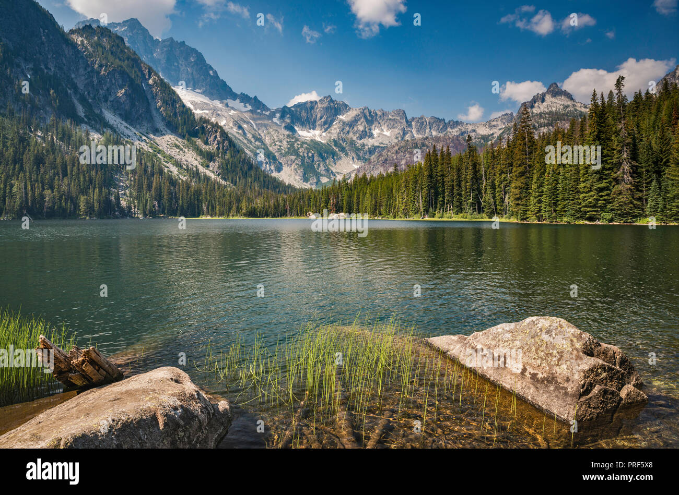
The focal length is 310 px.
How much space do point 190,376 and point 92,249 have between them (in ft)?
170

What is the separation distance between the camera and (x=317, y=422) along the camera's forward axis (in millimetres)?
8891

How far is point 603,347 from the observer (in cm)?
998

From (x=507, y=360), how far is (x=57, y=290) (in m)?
32.0

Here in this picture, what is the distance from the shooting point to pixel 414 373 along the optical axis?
12.1 m

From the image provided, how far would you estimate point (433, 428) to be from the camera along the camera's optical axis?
8547 millimetres

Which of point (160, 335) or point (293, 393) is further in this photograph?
point (160, 335)

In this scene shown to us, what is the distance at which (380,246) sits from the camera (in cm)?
5328

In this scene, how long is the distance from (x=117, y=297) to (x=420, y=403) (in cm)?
2391

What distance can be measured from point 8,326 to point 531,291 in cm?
3117

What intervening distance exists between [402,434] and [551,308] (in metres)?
16.5

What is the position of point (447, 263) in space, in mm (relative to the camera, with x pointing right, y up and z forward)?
(12601, -1822, 36531)

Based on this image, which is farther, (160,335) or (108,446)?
(160,335)

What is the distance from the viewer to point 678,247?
39.5m

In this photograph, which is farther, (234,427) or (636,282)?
(636,282)

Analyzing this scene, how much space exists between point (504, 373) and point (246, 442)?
340 inches

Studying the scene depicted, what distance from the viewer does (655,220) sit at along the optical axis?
248 ft

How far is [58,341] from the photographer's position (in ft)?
51.2

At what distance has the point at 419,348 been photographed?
571 inches

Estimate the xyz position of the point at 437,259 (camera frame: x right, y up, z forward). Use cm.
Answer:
(1230, -150, 3925)

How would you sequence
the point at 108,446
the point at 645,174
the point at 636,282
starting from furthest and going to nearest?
the point at 645,174, the point at 636,282, the point at 108,446

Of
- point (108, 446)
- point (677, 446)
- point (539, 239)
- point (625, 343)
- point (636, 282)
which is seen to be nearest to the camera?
point (108, 446)
